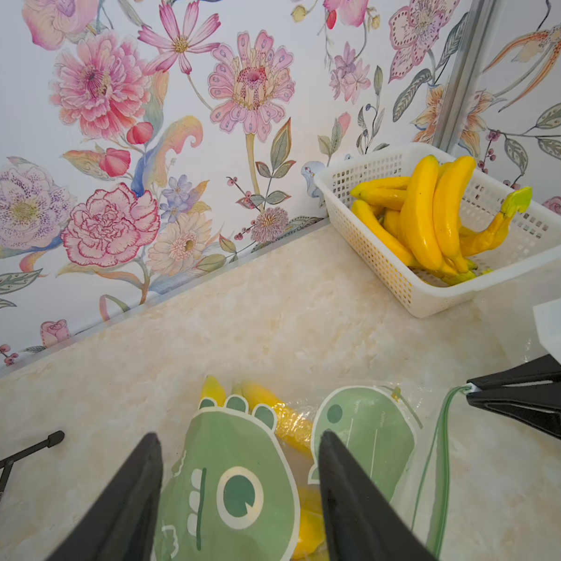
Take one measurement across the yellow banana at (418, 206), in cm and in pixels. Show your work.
True span ≈ 15.1 cm
Edge pixels: (416, 166), (422, 265)
Span in pixels = √((422 - 416)² + (265 - 166)²) = 99 px
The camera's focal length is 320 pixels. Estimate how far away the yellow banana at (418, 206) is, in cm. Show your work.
Distance from the camera = focal length · true span / span in pixels = 320 · 15.1 / 99 = 48.8 cm
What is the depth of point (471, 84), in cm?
65.6
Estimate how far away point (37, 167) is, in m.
0.415
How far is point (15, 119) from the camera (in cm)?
37.7
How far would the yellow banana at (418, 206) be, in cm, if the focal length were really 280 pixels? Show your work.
Distance from the camera = focal length · true span / span in pixels = 280 · 15.1 / 99 = 42.7 cm
